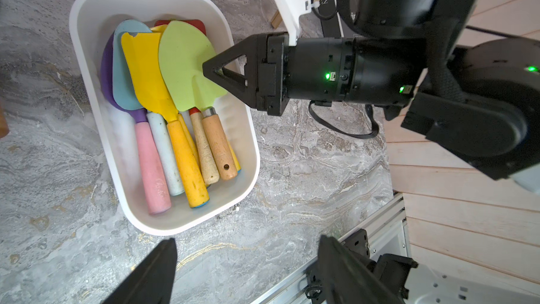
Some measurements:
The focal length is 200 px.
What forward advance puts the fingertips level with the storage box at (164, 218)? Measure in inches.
3.8in
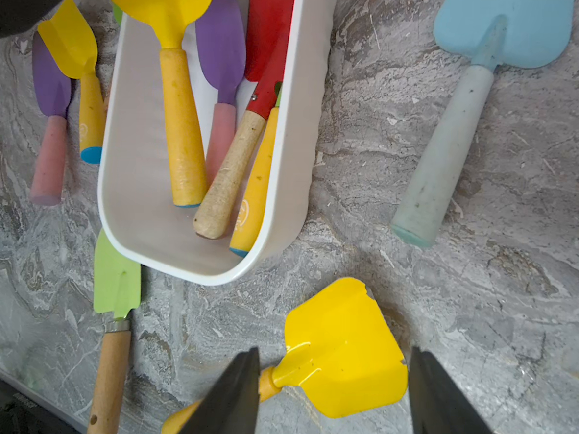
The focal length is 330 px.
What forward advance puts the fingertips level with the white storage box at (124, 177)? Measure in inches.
6.7in
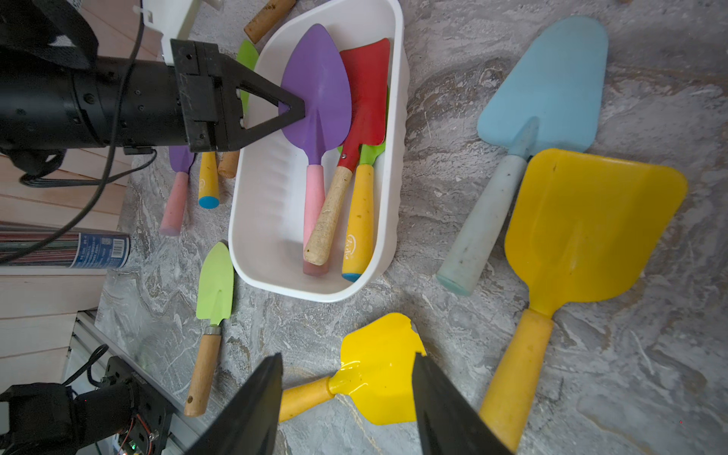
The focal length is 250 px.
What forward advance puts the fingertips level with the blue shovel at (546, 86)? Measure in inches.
5.9in
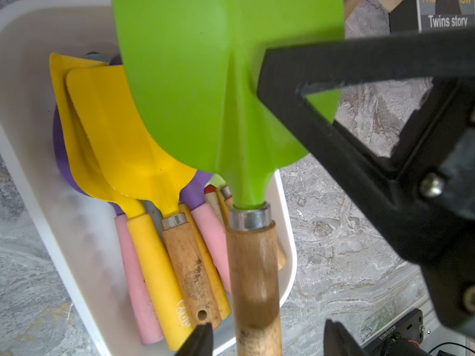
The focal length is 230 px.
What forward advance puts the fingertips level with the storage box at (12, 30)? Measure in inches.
3.2in
